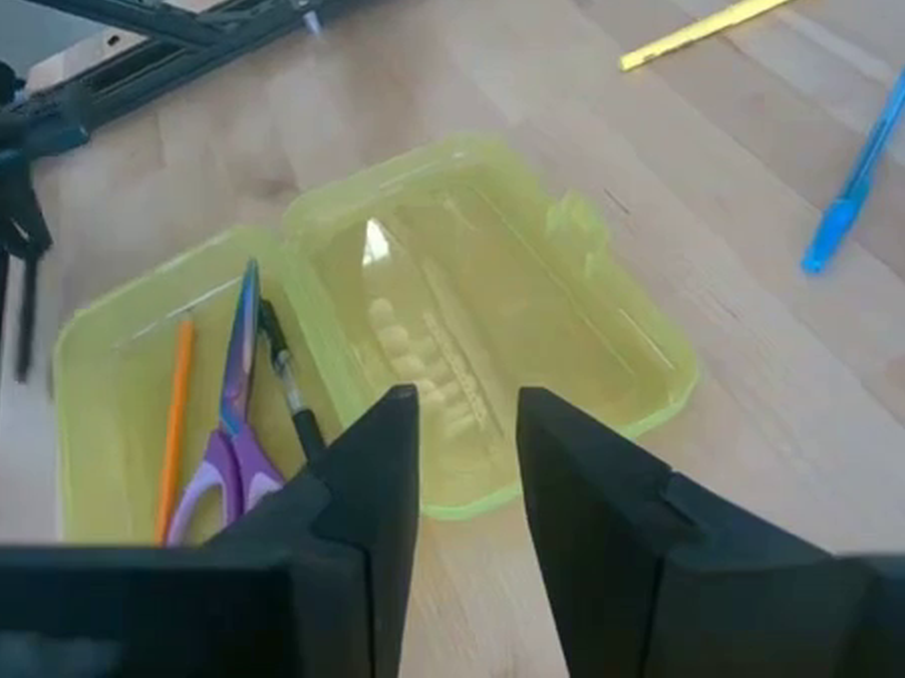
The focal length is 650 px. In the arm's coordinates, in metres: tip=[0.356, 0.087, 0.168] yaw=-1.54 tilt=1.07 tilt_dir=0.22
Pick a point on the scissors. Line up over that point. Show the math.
Scissors: pixel (235, 468)
Going straight down, the gripper lands at: (592, 645)
Error right in the picture ≈ -0.153 m
Error up in the picture ≈ 0.086 m
Picture right, in the arm's axes = (cos(yaw), sin(yaw)) = (cos(-1.54), sin(-1.54)) = (0.031, -1.000)
Picture up, in the arm's axes = (-sin(yaw), cos(yaw)) = (1.000, 0.031)
Move = error right · picture right + error up · picture up = -0.153 · (0.031, -1.000) + 0.086 · (1.000, 0.031) = (0.081, 0.156) m
Target = tip + move = (0.356, 0.087) + (0.081, 0.156) = (0.437, 0.243) m
Length of the move = √(0.081² + 0.156²) = 0.176 m
Already lined up (within 0.02 m)? 0.176 ≥ 0.02, so no
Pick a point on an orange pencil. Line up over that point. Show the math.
Orange pencil: pixel (167, 480)
Going straight down, the gripper lands at: (592, 645)
Error right in the picture ≈ -0.194 m
Error up in the picture ≈ 0.086 m
Picture right, in the arm's axes = (cos(yaw), sin(yaw)) = (cos(-1.54), sin(-1.54)) = (0.031, -1.000)
Picture up, in the arm's axes = (-sin(yaw), cos(yaw)) = (1.000, 0.031)
Move = error right · picture right + error up · picture up = -0.194 · (0.031, -1.000) + 0.086 · (1.000, 0.031) = (0.080, 0.197) m
Target = tip + move = (0.356, 0.087) + (0.080, 0.197) = (0.436, 0.284) m
Length of the move = √(0.080² + 0.197²) = 0.213 m
Already lined up (within 0.02 m)? 0.213 ≥ 0.02, so no
